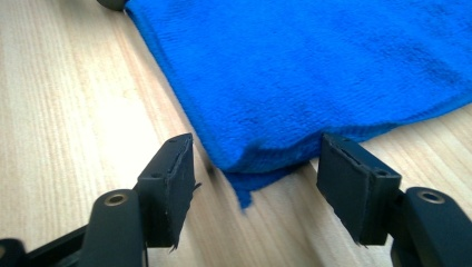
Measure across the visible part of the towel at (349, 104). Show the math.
Actual size ≈ 13.8 cm
Edges: (182, 104), (463, 104)
Apparent size = 463 − 182 = 281 px
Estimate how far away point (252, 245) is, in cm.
9.7
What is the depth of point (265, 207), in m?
0.103
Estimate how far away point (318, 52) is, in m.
0.126
